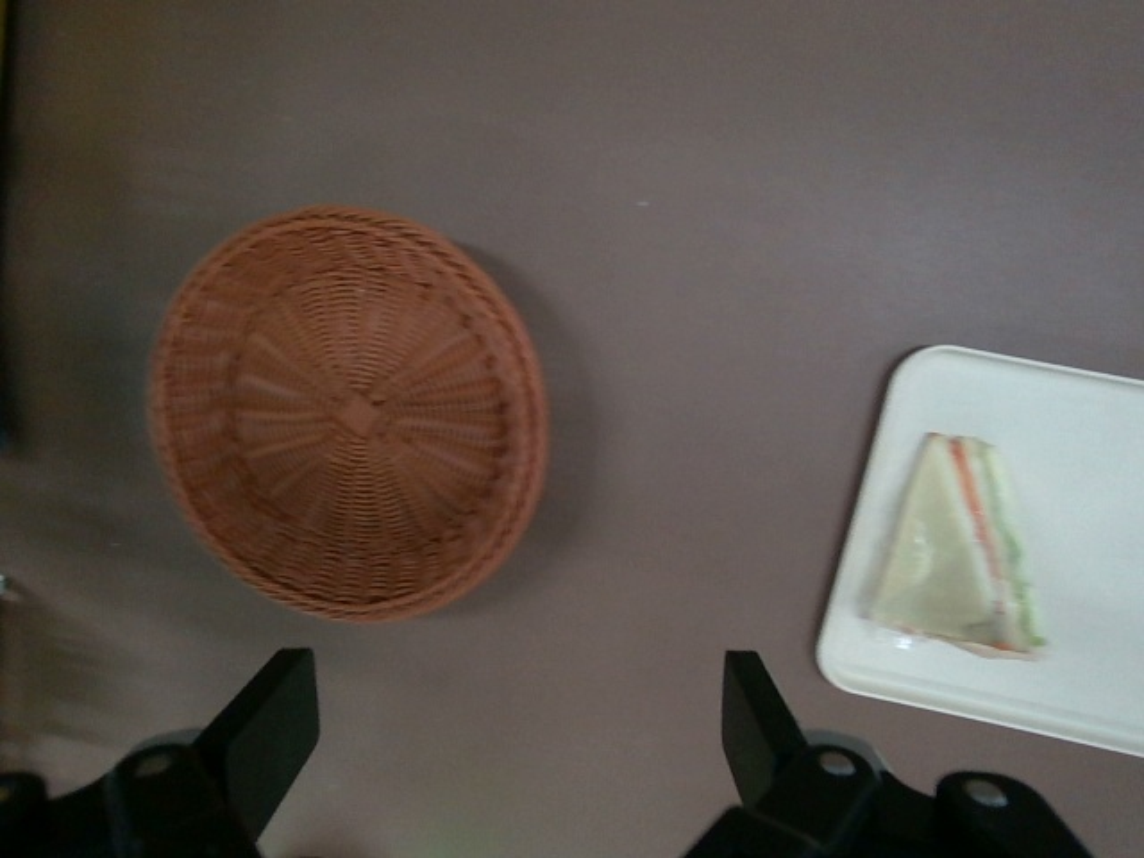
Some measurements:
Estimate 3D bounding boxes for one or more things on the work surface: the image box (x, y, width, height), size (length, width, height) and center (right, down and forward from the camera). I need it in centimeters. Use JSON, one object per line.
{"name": "brown wicker basket", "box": [152, 207, 395, 413], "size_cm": [27.9, 27.9, 5.9], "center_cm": [-15.5, -0.8, 50.5]}

